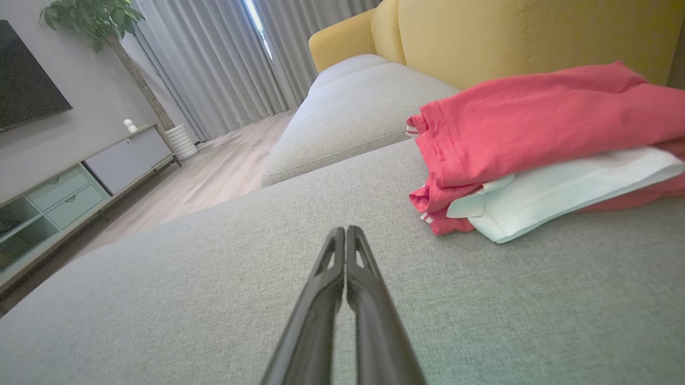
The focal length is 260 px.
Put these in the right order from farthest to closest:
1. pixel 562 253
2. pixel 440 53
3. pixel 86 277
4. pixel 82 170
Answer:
1. pixel 82 170
2. pixel 440 53
3. pixel 86 277
4. pixel 562 253

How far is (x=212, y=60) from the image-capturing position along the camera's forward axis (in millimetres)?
3257

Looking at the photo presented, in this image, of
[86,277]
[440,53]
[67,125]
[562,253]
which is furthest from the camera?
[67,125]

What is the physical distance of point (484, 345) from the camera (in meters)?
0.14

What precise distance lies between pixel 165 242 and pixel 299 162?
32.2 cm

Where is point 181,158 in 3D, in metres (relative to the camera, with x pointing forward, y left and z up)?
(3.052, 1.885, 0.643)

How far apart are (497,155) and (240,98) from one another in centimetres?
393.7

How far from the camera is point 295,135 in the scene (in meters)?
0.72

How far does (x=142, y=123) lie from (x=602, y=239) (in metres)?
3.76

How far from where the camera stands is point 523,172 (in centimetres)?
18.5

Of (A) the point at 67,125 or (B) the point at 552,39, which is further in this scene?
(A) the point at 67,125

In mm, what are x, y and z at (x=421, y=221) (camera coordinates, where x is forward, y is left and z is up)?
(227, -68, -7)

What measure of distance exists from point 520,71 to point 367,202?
0.44 metres

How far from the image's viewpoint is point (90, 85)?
2393mm

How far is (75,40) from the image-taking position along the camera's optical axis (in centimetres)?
232.5

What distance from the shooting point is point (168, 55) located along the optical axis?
3218mm

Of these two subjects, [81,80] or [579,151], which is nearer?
[579,151]

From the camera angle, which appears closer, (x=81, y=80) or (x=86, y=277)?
(x=86, y=277)

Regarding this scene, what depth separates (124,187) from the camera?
2.13 metres

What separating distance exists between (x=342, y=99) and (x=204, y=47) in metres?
3.35

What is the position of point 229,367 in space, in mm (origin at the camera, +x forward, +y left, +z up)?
(176, 77, -104)

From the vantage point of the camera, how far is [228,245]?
0.30 metres

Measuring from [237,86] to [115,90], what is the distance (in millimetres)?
1315
